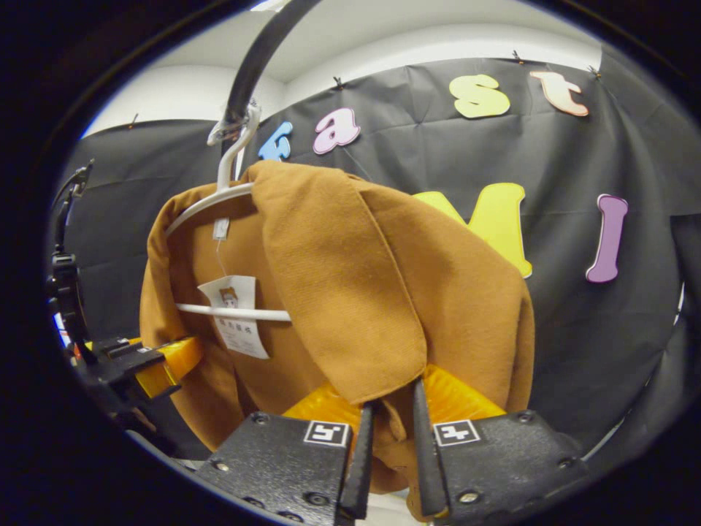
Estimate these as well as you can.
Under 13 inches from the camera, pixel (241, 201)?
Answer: yes
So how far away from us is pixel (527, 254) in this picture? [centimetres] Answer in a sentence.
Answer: Pixel (527, 254) appears at a camera distance of 48.9 centimetres.
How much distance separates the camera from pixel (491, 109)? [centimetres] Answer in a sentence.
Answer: The camera is separated from pixel (491, 109) by 50.2 centimetres.
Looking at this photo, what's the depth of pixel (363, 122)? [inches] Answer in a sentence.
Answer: From where the picture was taken, pixel (363, 122) is about 29.0 inches away.
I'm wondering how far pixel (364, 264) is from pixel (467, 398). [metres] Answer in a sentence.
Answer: Going straight from pixel (467, 398) to pixel (364, 264) covers 0.088 metres.
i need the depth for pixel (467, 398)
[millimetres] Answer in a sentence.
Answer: Relative to the camera, pixel (467, 398) sits at a depth of 77 millimetres.
